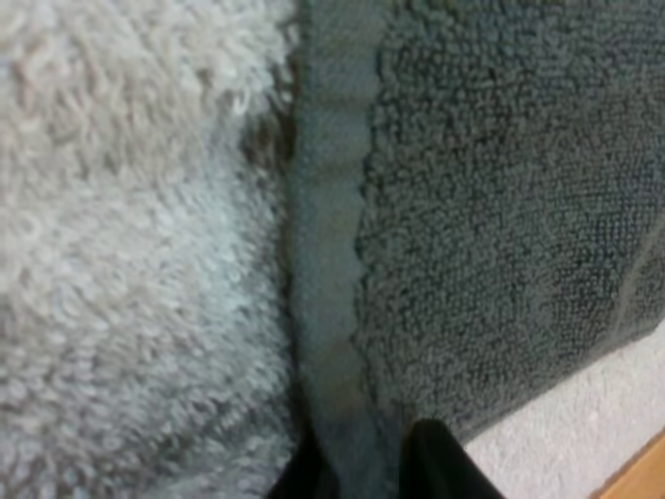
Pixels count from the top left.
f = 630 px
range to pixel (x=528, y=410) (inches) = 6
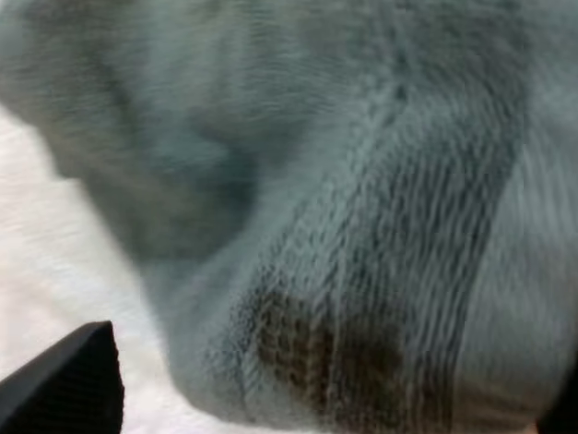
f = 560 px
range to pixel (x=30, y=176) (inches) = 14
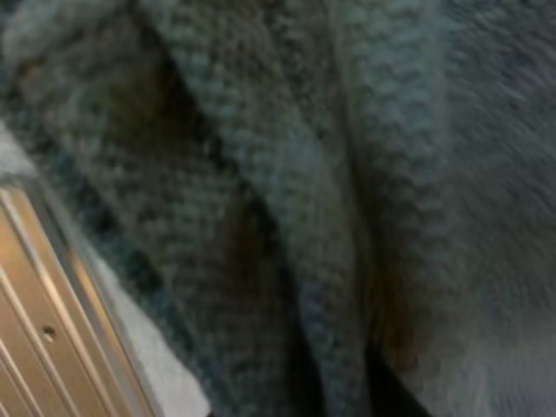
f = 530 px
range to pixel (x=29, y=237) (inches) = 8
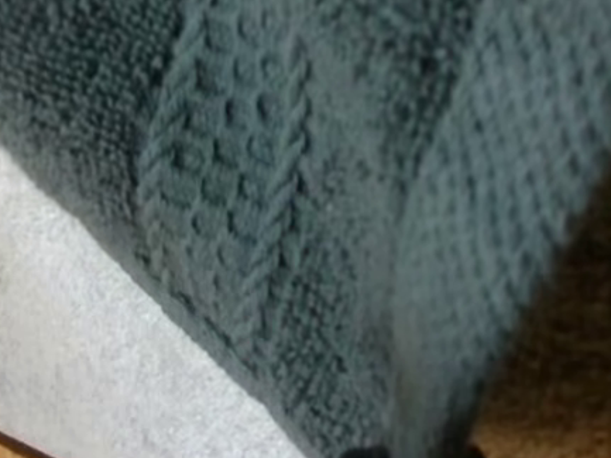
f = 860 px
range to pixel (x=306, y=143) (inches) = 5
